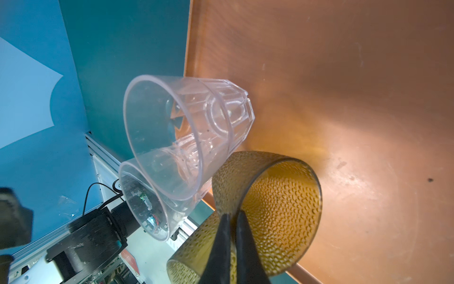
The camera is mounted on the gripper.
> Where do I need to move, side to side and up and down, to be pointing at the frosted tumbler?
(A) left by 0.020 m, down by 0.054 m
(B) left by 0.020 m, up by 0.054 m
B
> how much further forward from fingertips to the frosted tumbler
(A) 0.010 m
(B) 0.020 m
B
